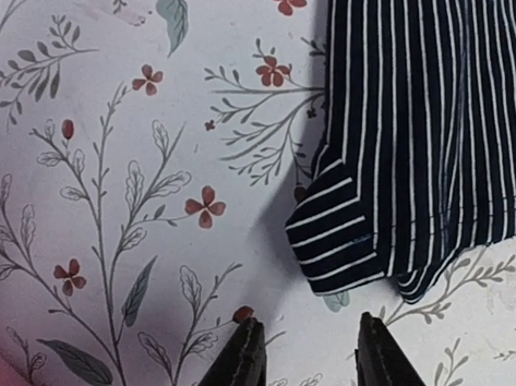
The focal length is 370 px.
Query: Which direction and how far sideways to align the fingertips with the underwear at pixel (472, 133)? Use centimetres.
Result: right: 6.7
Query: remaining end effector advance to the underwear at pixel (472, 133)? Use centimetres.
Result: 7.2
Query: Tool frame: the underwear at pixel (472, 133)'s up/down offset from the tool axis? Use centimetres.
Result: up: 2.9
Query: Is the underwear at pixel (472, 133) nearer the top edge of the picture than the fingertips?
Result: yes
